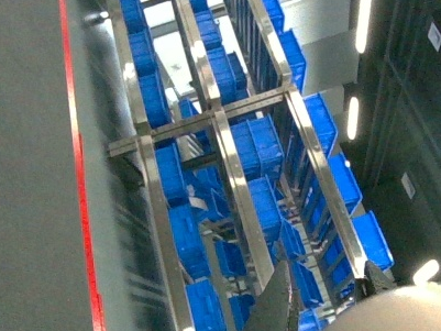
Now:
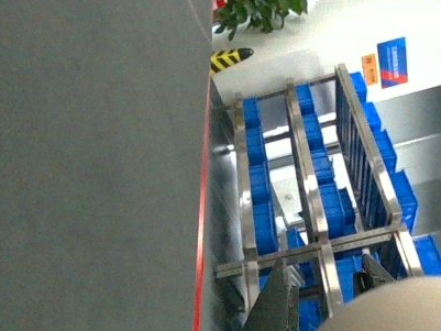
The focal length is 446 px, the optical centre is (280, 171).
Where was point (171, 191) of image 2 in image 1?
[22, 60]
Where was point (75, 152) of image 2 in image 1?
out of view
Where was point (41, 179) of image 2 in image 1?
out of view
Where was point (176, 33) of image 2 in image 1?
out of view
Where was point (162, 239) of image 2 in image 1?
[20, 116]
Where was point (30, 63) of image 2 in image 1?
out of view
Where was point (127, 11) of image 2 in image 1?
out of view
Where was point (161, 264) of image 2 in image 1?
[24, 144]
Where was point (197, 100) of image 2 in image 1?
out of view
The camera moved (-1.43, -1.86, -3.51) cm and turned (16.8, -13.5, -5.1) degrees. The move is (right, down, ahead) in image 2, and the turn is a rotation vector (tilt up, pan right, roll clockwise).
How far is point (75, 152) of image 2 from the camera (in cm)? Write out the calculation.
Same point in image 1: out of view, so can't triangulate
Estimated depth ≈ 46.8 cm
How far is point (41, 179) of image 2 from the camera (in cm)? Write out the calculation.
Same point in image 1: out of view, so can't triangulate
Estimated depth ≈ 40.0 cm
